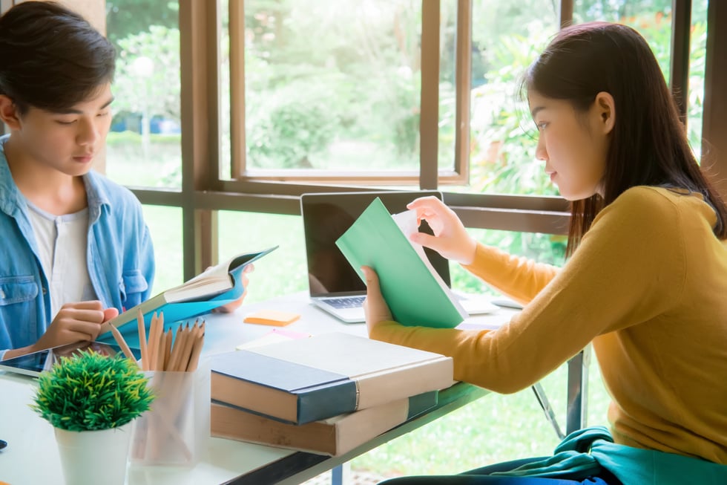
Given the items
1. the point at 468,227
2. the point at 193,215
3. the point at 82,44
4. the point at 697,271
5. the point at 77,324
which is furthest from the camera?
the point at 193,215

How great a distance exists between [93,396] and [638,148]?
0.91 meters

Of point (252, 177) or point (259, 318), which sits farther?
point (252, 177)

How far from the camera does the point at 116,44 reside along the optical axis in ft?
11.5

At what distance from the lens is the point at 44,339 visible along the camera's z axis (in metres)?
1.31

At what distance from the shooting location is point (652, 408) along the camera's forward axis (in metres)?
1.11

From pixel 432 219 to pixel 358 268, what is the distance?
355mm

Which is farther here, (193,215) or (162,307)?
(193,215)

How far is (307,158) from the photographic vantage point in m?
3.15

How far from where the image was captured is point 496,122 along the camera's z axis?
9.14 ft

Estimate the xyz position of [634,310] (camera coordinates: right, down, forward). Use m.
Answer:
(0.40, 0.10, 1.07)

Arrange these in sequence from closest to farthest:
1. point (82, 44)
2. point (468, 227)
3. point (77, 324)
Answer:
point (77, 324), point (82, 44), point (468, 227)

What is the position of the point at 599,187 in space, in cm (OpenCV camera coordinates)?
(42, -10, 127)

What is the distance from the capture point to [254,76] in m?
3.08

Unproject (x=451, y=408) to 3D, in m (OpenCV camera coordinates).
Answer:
(0.14, 0.27, 1.17)

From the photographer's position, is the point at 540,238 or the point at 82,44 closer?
the point at 82,44

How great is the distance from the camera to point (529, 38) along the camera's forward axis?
9.06 ft

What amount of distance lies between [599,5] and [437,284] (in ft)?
5.87

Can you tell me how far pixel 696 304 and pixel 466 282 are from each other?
6.92ft

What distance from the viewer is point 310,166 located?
123 inches

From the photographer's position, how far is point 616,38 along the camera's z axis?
3.91 feet

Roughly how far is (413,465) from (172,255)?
1.57m

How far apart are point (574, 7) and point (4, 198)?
1.59 m
